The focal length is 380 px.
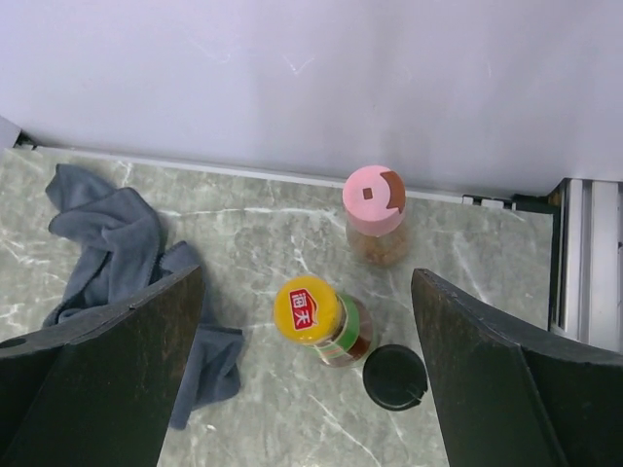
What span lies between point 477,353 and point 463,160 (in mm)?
319

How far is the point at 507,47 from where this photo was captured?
0.795ft

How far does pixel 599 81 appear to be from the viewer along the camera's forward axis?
0.252 m

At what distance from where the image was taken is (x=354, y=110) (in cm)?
33.7

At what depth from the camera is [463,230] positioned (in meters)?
0.373

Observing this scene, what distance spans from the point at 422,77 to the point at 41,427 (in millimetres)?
291

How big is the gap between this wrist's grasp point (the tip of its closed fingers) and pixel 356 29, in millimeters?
190

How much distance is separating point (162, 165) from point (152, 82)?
13.2cm

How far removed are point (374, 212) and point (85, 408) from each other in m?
0.229

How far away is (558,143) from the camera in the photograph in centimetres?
32.0

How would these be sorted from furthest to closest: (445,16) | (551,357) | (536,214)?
1. (536,214)
2. (445,16)
3. (551,357)

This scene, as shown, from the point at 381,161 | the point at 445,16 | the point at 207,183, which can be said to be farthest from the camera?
the point at 207,183

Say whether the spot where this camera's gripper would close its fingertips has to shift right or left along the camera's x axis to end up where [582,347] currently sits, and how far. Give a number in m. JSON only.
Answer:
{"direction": "right", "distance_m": 0.057}

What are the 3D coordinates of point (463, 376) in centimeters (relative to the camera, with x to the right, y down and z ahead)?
(3.6, 3.6, 9.5)

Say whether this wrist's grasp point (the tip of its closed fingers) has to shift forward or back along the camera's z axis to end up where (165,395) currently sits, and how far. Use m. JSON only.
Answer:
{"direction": "back", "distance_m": 0.033}

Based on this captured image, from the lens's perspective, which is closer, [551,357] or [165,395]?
[551,357]

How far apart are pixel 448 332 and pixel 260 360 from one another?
29.4cm

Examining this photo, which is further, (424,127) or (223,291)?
(223,291)

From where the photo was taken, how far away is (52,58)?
367 millimetres

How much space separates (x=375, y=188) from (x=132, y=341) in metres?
0.221

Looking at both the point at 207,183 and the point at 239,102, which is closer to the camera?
the point at 239,102

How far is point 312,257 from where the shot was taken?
0.394 meters

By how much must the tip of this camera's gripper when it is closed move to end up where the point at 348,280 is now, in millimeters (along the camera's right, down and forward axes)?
(34, 30, 230)

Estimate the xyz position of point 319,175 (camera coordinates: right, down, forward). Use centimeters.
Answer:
(0.1, -6.7, 46.3)

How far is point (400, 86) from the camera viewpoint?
0.974ft

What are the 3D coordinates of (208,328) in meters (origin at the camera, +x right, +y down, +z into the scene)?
(-0.096, 0.084, 0.332)

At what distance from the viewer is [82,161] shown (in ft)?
1.645
